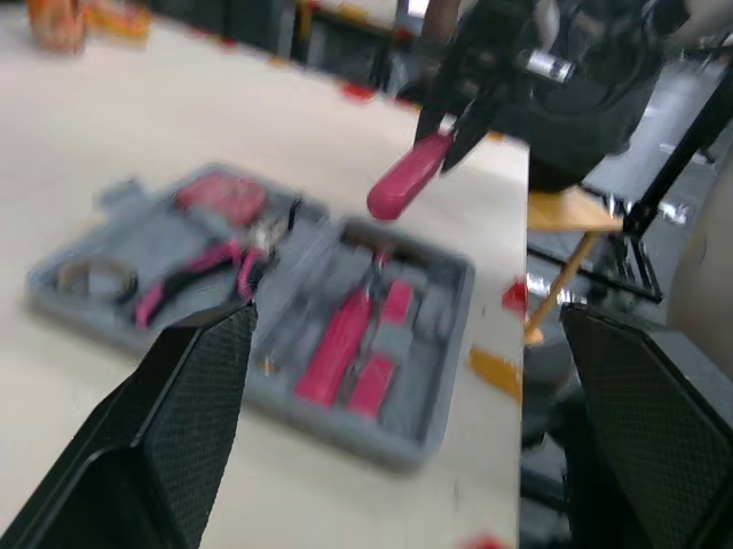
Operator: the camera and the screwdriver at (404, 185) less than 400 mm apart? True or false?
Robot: True.
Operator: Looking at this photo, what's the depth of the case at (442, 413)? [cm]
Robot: Roughly 24.9 cm.
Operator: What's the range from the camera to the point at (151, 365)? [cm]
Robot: It's 6.8 cm away.
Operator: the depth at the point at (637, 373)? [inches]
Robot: 2.9 in.
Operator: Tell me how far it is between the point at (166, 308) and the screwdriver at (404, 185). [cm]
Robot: They're about 15.7 cm apart.
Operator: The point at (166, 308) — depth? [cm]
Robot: The point at (166, 308) sits about 26.2 cm away.
